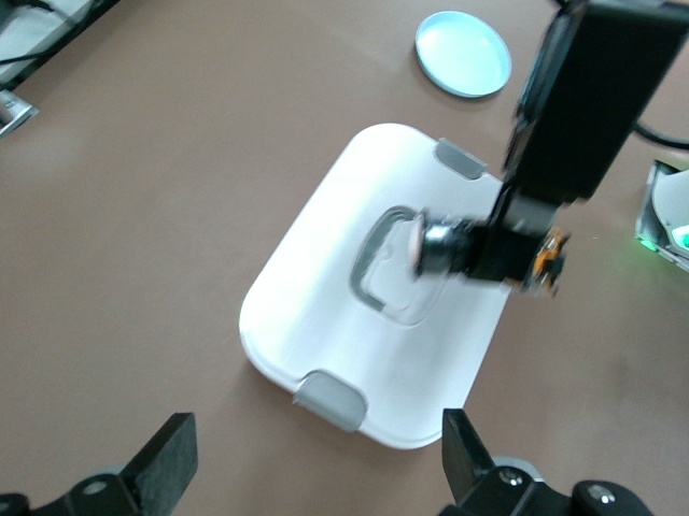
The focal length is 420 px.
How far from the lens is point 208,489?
18.76 inches

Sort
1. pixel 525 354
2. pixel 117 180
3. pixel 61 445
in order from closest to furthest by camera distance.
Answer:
pixel 61 445
pixel 117 180
pixel 525 354

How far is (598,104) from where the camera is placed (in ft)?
0.862

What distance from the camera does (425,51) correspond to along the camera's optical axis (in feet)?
2.482

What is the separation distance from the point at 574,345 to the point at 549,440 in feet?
0.504

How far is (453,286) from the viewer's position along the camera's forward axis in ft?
1.483

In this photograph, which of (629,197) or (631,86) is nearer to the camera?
(631,86)

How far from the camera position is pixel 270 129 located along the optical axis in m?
0.639

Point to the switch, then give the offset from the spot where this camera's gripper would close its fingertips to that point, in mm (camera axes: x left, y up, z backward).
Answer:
(544, 270), offset (-178, 56, -192)

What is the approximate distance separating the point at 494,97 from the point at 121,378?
760mm

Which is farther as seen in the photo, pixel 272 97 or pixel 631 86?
pixel 272 97

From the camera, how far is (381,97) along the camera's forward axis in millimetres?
711

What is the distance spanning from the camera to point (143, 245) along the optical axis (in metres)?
0.541

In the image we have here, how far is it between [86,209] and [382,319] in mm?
412

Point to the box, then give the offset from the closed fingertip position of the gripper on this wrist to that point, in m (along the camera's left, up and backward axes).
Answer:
(312, 323), offset (0.024, 0.004, -0.240)

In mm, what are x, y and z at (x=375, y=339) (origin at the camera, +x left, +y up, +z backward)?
(-27, -76, -414)

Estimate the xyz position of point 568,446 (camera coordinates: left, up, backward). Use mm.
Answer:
(-321, -268, -601)

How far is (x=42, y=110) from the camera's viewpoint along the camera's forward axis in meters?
0.562
